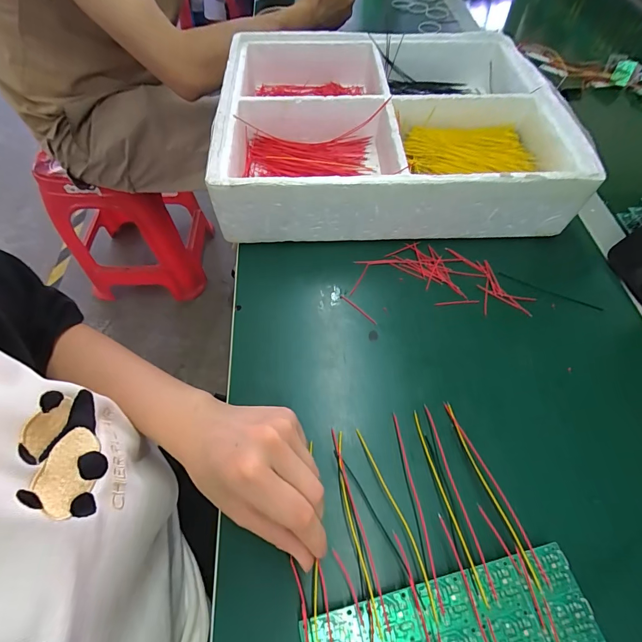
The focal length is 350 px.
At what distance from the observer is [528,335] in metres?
0.332

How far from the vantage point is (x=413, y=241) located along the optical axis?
1.283ft

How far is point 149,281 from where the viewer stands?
117.7 cm

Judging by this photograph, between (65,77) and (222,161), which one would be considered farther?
(65,77)

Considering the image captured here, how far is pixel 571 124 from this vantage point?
1.217 ft

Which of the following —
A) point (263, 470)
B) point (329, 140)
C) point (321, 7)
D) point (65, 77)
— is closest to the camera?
point (263, 470)

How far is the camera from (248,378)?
1.036 ft

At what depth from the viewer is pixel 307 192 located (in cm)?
33.0

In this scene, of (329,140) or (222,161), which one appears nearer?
(222,161)

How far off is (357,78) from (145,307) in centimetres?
103.6

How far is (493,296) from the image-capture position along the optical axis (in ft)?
1.161

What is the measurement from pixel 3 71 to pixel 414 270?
878 mm

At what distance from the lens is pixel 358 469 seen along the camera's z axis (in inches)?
10.66

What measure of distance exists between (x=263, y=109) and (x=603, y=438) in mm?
466

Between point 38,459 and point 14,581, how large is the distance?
1.96 inches

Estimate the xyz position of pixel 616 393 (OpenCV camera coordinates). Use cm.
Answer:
(25.2, 6.2, 30.2)

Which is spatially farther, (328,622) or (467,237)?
(467,237)

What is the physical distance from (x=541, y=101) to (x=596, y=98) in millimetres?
298

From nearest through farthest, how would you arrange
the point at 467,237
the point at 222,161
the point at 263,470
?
1. the point at 263,470
2. the point at 222,161
3. the point at 467,237

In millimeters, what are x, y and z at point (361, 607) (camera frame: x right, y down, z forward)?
(25, 176, 218)

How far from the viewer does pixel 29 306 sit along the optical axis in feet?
0.913

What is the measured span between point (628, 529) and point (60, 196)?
1.240 meters

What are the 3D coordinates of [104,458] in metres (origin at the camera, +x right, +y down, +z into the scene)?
(-0.127, 0.081, 0.208)
